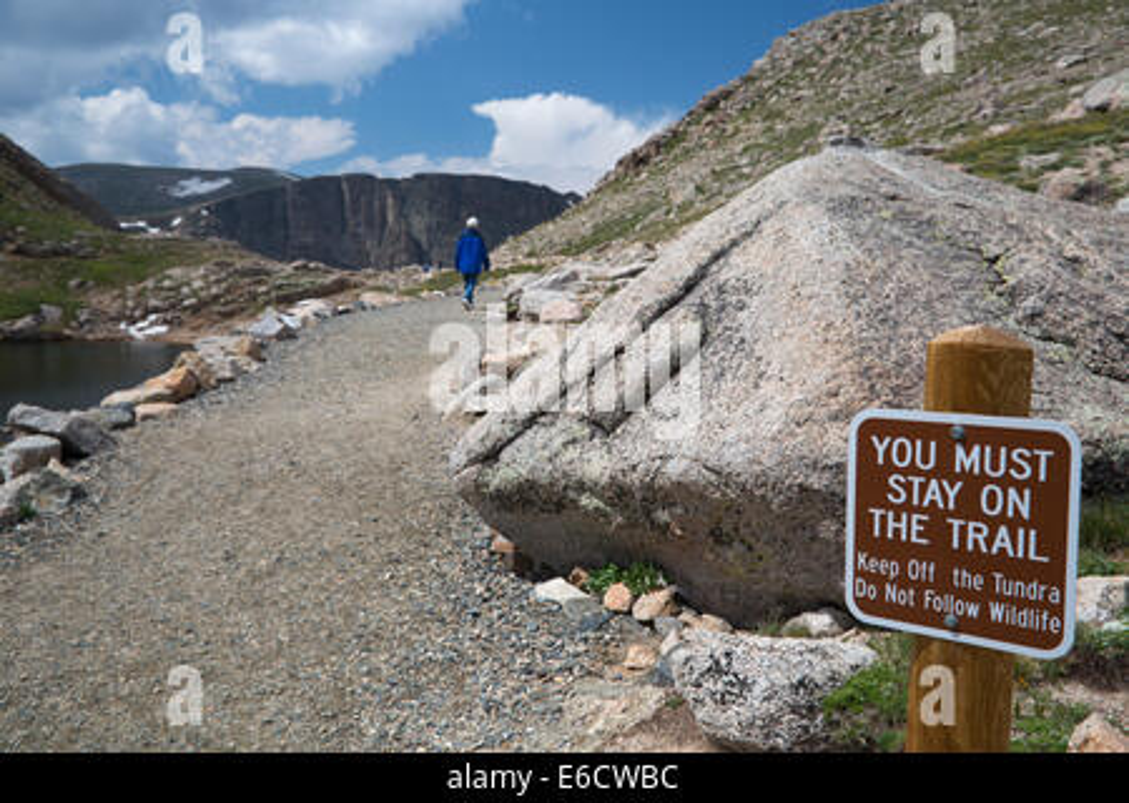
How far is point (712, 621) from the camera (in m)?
6.79
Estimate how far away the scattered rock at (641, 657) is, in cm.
653.1
